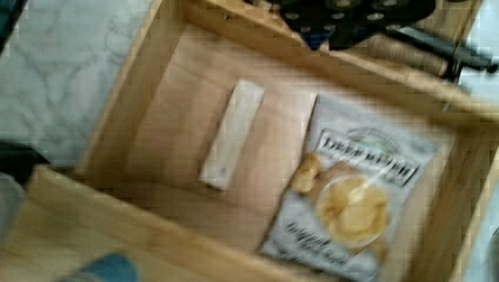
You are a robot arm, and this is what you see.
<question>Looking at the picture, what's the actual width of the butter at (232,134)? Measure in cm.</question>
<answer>About 3.0 centimetres across.</answer>
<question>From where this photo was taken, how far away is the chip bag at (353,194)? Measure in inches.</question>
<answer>Its depth is about 14.2 inches.</answer>
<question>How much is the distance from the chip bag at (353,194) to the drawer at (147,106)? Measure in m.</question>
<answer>~0.242 metres</answer>
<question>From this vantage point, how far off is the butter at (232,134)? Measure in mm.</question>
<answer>About 378 millimetres.</answer>
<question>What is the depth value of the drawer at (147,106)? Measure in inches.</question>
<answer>Estimated at 16.1 inches.</answer>
